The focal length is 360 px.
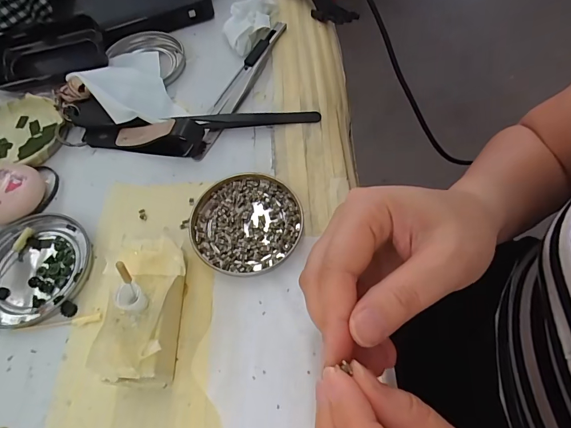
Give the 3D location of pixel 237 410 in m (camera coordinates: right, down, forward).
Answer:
(-0.027, 0.111, 0.213)

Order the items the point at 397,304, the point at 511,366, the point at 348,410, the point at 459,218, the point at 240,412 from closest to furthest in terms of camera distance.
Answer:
the point at 348,410 → the point at 397,304 → the point at 459,218 → the point at 240,412 → the point at 511,366

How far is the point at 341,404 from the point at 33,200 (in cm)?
26.1

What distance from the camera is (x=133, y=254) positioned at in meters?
0.22

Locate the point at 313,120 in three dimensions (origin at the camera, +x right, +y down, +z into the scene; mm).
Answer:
(24, -80, 304)

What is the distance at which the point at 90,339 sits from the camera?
0.23 m

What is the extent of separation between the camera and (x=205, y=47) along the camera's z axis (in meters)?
0.36

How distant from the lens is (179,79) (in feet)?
1.10

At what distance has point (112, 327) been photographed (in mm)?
204

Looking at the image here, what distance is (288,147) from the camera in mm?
296

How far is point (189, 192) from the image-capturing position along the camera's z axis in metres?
0.28

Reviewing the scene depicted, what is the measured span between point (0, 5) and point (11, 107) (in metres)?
0.10

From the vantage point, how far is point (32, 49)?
34.1 centimetres

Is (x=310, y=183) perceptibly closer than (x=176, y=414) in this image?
No

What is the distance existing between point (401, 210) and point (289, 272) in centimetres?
9.8

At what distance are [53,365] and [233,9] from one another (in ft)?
1.10

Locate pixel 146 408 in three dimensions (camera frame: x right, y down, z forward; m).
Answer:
(-0.079, 0.110, 0.214)

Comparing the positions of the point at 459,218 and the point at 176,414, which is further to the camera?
the point at 176,414

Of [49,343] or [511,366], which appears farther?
[511,366]

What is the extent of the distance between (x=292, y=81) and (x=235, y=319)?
0.21 m

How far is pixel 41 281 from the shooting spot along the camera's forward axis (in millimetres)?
251

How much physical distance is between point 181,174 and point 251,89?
4.21 inches

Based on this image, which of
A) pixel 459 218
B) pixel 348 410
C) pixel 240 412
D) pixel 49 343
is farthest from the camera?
pixel 49 343
